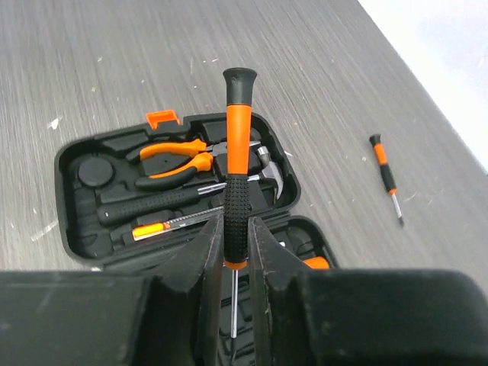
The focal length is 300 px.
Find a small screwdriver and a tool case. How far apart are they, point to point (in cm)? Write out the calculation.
Small screwdriver: at (375, 139), depth ≈ 44.9 cm
Tool case: at (97, 168), depth ≈ 32.7 cm
Difference across the image ≈ 36.4 cm
Depth difference = 44.9 - 32.7 = 12.2 cm
Total distance = sqrt(difference across the image^2 + depth difference^2) = sqrt(36.4^2 + 12.2^2) = 38.4 cm
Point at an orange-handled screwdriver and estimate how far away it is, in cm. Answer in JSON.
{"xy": [239, 78], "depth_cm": 13.6}
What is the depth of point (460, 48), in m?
0.498
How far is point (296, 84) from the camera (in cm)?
48.0
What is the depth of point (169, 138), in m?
0.356
